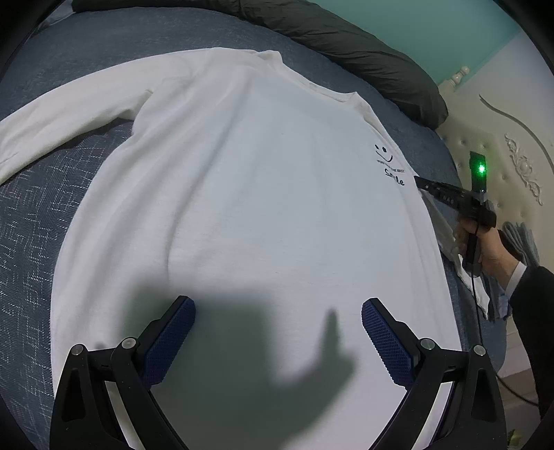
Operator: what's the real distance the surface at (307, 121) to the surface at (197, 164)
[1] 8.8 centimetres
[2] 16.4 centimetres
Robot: [2] 16.4 centimetres
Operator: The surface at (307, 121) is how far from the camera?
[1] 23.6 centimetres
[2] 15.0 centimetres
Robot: [1] 23.6 centimetres
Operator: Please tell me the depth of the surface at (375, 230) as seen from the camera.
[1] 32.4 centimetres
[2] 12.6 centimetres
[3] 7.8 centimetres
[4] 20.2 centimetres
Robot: [4] 20.2 centimetres
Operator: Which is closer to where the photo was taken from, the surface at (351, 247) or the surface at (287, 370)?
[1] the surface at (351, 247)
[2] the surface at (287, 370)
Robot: [2] the surface at (287, 370)
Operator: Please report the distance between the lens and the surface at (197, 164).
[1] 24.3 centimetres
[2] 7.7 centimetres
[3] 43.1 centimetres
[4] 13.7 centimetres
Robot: [4] 13.7 centimetres
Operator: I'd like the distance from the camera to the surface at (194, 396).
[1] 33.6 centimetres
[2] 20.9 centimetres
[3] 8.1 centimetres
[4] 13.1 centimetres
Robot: [3] 8.1 centimetres
